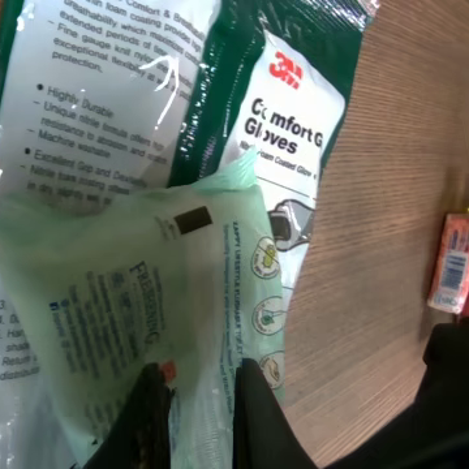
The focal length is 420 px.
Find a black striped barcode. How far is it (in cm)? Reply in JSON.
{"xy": [456, 258], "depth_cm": 31.9}
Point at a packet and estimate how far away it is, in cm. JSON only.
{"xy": [162, 297], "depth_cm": 10.5}
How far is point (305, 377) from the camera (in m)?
0.230
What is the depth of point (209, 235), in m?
0.113
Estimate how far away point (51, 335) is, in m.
0.095
